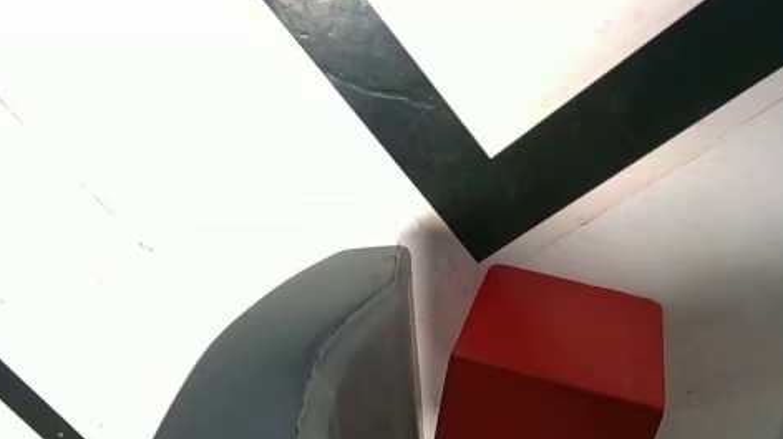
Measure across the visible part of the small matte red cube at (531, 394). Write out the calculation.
Real size ≈ 3.9 cm
Edge pixels: (445, 378), (660, 418)
Size in pixels = √((660 − 445)² + (418 − 378)²) = 219 px
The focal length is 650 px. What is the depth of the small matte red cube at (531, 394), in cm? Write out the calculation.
Distance from the camera = focal length × real size ÷ size in pixels = 650 × 3.9 ÷ 219 = 11.6 cm
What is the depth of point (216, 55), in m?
0.149
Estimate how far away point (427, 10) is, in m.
0.131
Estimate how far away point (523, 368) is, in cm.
11.8
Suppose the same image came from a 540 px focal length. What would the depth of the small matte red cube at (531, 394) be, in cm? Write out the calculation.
Distance from the camera = focal length × real size ÷ size in pixels = 540 × 3.9 ÷ 219 = 9.6 cm
